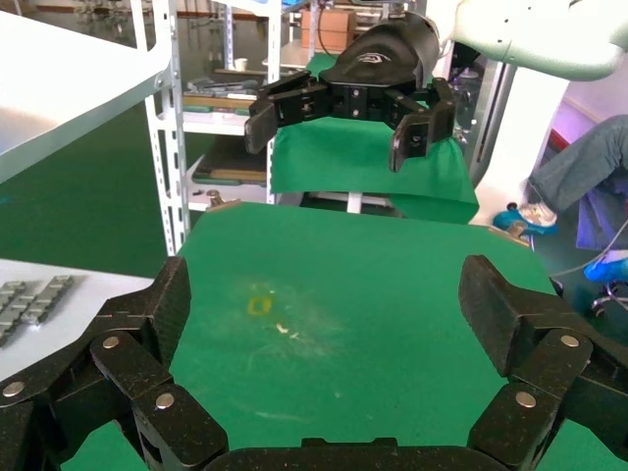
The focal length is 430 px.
Q: Compute the depth of the point at [253, 212] in camera coordinates.
A) 0.81 meters
B) 0.50 meters
C) 0.31 meters
D) 1.30 meters
A: A
Q: Compare the depth of the point at [500, 126] and the point at [275, 420]; which is closer to the camera?
A) the point at [500, 126]
B) the point at [275, 420]
A: B
Q: Is the point at [324, 311] less than 0.38 meters from the camera?
A) No
B) Yes
A: A
Q: dist the point at [275, 420] to the point at [500, 126]?
A) 1.91 meters
B) 1.06 meters
C) 3.45 meters
D) 6.24 meters
A: A
Q: what depth is the point at [65, 92] at
A) 3.57 meters
B) 0.47 meters
C) 1.81 meters
D) 0.92 meters
A: B
Q: Which is nearest the camera out of the point at [507, 174] and the point at [455, 378]?
A) the point at [455, 378]
B) the point at [507, 174]
A: A
Q: In three-dimensional space, how far apart are the point at [65, 92] and the point at [507, 174]?
A) 1.11 meters
B) 1.98 meters
A: B
